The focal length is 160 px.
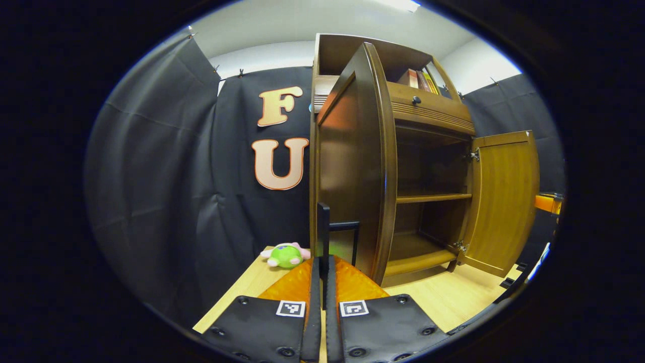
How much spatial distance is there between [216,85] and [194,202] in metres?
0.908

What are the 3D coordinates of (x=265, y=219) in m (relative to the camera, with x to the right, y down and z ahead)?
(-0.347, 0.249, 0.935)

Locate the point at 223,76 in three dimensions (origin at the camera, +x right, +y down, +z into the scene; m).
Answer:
(-0.824, -1.019, 0.863)

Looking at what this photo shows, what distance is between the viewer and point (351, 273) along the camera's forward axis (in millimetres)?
102

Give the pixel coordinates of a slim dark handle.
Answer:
[324, 232]

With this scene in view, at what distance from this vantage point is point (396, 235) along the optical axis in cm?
75.1

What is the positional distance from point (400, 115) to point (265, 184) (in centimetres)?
79.5

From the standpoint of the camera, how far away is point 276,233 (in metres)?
0.948

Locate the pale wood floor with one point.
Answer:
[444,297]

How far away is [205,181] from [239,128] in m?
0.436

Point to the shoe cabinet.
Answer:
(428, 113)

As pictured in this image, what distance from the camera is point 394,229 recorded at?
29.83 inches

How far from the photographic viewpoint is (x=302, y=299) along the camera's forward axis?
6.9 centimetres

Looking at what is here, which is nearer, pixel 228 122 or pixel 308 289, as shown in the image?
pixel 308 289

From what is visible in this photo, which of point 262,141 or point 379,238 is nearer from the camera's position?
point 379,238

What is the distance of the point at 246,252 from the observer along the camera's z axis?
0.905 metres

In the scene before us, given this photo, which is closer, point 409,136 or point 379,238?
point 379,238

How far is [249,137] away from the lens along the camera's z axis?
0.880 meters

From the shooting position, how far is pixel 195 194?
623 millimetres

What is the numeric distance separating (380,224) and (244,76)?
1408 mm

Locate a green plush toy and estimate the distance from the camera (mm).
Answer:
(284, 255), 610 mm
